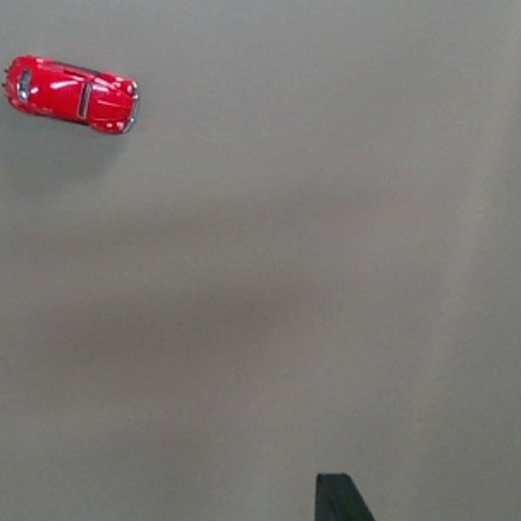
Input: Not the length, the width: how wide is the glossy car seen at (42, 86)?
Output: 0.043m.
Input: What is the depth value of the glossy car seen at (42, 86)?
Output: 0.534m.
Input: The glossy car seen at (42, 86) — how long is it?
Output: 0.107m.
